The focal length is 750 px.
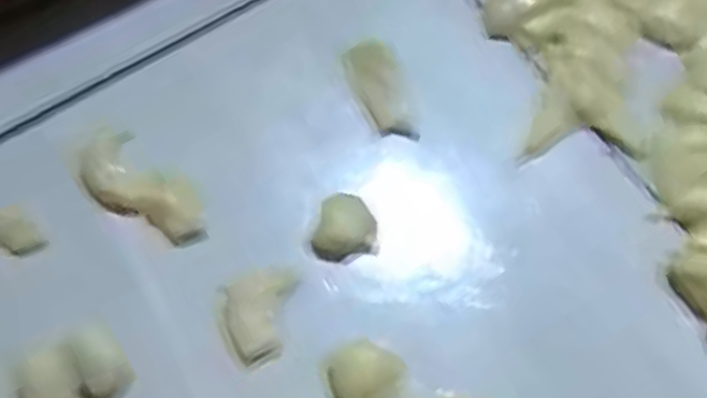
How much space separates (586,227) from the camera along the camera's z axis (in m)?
0.477

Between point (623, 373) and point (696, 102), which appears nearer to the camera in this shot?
point (623, 373)

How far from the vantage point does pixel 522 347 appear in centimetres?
44.9

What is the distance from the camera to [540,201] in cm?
48.5

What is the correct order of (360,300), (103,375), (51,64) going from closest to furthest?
(103,375)
(360,300)
(51,64)

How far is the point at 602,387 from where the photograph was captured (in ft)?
1.437

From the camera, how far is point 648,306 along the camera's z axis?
0.454 metres

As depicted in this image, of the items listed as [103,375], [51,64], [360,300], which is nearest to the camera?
[103,375]

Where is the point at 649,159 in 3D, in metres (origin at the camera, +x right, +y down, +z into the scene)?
(0.195, -0.025, 0.493)

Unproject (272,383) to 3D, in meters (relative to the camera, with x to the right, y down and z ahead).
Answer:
(-0.047, 0.109, 0.436)

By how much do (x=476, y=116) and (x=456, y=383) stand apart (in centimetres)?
17.8

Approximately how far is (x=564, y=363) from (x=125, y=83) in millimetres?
337

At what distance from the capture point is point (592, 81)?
51.4 cm

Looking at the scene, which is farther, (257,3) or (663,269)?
(257,3)

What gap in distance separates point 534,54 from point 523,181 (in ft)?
0.305

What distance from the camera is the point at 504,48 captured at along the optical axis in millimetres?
523

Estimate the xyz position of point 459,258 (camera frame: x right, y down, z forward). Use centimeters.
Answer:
(6.7, 3.8, 47.1)

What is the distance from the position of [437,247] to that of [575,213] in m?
0.092

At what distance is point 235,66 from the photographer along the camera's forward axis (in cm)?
51.9

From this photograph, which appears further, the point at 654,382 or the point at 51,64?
the point at 51,64

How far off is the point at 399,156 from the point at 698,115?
0.202m

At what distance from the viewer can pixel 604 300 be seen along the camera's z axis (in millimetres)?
456

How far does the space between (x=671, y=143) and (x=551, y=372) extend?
0.577 feet
